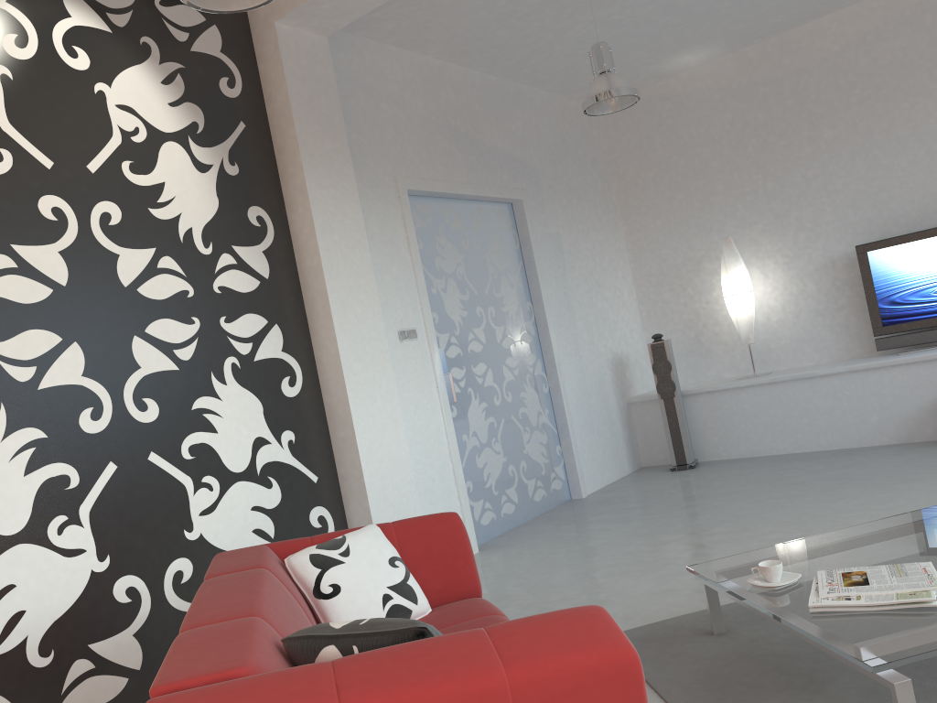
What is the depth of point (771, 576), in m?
2.723
